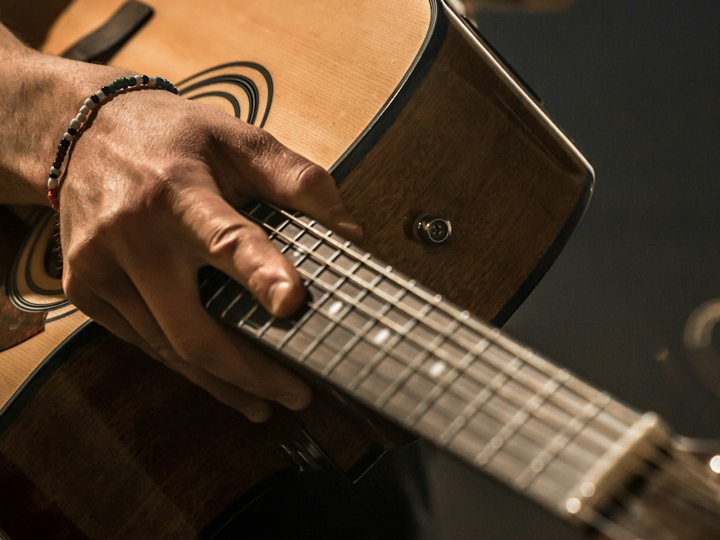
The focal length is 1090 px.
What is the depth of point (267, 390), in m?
0.515
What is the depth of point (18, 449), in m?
0.547
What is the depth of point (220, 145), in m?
0.522
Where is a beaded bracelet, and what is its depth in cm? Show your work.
Position in the image: (86, 121)
Opposite edges: (45, 199), (137, 76)
Span in pixels = sqrt((137 - 45)^2 + (199 - 76)^2) = 154 px
True span ≈ 7.8 cm
Depth = focal length * true span / span in pixels = 1090 * 7.8 / 154 = 55.2 cm
